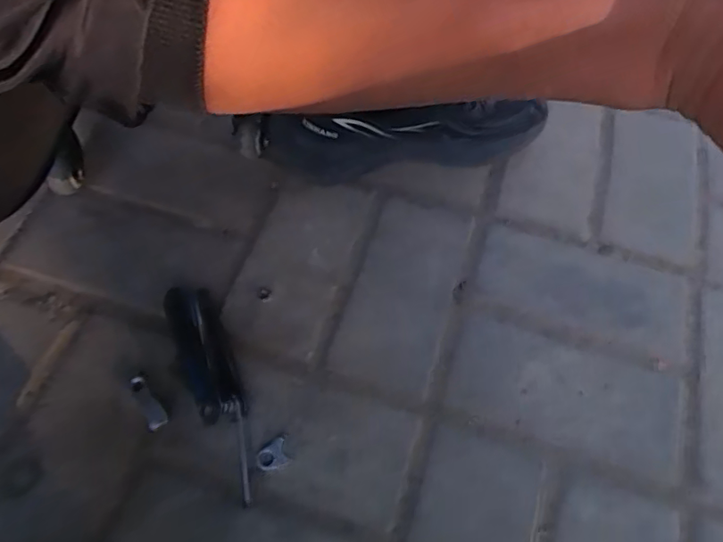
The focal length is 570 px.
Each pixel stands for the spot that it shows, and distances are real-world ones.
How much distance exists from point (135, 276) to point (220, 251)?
0.078 metres

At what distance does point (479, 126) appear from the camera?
532mm

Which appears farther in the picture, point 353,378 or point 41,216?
point 41,216

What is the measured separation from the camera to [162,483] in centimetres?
41.4

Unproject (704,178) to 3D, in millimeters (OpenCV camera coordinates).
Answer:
(340, -92, 570)

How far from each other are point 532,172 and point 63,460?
48.8 centimetres

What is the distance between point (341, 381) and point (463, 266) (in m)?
0.156

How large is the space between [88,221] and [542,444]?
17.12 inches

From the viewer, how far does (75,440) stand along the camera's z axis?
435 millimetres

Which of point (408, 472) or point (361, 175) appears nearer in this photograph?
point (408, 472)

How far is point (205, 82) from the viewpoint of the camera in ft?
0.714

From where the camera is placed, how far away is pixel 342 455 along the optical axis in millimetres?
436

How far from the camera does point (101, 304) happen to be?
0.496 m

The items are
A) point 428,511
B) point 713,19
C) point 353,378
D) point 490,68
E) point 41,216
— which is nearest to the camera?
point 713,19

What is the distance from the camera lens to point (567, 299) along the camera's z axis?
0.501m

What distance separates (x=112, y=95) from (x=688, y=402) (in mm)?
467

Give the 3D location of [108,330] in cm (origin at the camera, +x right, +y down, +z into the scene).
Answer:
(-21.1, 5.0, 48.0)

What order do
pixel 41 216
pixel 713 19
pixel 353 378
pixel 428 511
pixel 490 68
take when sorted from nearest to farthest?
1. pixel 713 19
2. pixel 490 68
3. pixel 428 511
4. pixel 353 378
5. pixel 41 216

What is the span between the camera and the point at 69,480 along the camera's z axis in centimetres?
41.8

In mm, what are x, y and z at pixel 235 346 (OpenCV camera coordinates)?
(-101, 60, 458)

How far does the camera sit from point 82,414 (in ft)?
1.462

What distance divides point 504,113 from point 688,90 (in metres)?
0.364

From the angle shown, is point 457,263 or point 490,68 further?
point 457,263
